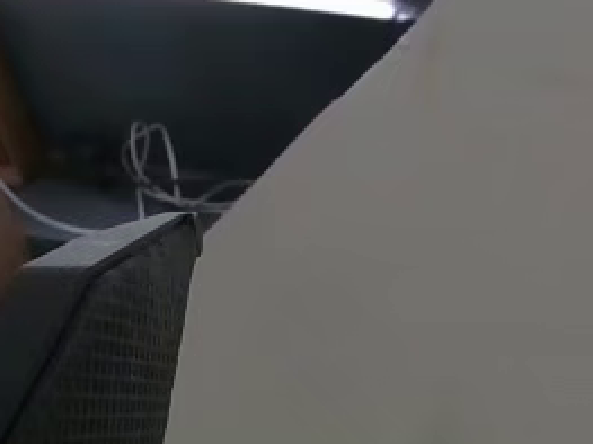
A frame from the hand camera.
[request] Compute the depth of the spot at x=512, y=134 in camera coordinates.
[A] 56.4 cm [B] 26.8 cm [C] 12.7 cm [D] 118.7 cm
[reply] [B]
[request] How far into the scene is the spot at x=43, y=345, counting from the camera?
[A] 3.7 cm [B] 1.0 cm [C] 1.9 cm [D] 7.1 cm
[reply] [D]
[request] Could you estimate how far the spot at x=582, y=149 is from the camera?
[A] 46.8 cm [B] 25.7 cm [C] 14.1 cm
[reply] [B]
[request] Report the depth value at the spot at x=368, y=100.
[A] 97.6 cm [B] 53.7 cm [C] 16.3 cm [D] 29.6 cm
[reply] [D]
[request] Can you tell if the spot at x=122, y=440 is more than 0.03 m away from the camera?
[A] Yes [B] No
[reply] [A]
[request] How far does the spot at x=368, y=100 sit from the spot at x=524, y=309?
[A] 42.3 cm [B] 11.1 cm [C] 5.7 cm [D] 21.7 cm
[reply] [B]
